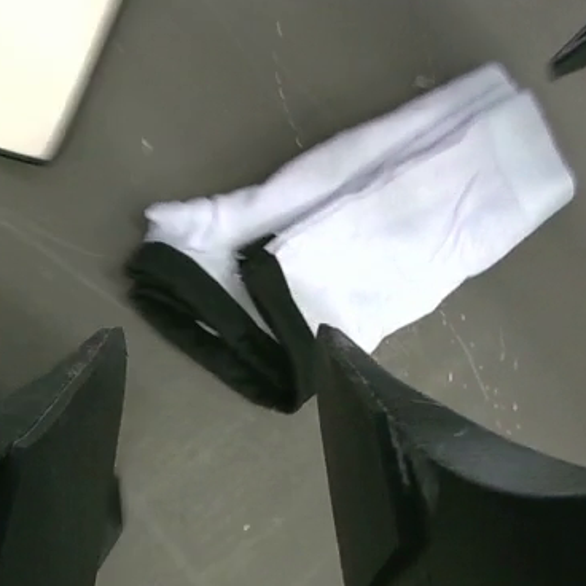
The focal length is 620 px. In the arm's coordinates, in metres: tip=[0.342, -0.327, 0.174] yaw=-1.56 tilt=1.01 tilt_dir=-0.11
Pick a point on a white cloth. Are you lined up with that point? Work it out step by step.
White cloth: at (408, 203)
Going straight down, the gripper lands at: (160, 345)
Error right in the image ~ 0.121 m
Error up in the image ~ 0.071 m
Image right, in the arm's axes = (cos(yaw), sin(yaw)) = (cos(-1.56), sin(-1.56)) = (0.011, -1.000)
Image up, in the arm's axes = (-sin(yaw), cos(yaw)) = (1.000, 0.011)
Move = error right * image right + error up * image up = 0.121 * (0.011, -1.000) + 0.071 * (1.000, 0.011) = (0.072, -0.120) m
New position = tip + move = (0.342, -0.327) + (0.072, -0.120) = (0.414, -0.447) m
Length of the move = sqrt(0.072**2 + (-0.120)**2) = 0.140 m
Lined up (within 0.02 m)? 0.140 >= 0.02, so no
